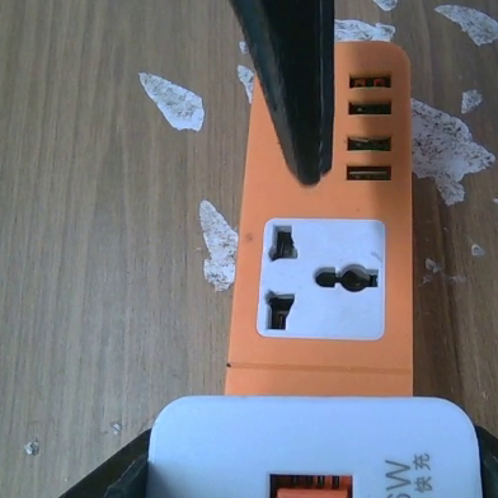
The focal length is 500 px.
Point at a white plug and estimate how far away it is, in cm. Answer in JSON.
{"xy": [275, 492], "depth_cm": 7.5}
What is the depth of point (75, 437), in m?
0.159
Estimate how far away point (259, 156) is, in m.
0.147
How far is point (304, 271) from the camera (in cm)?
13.6
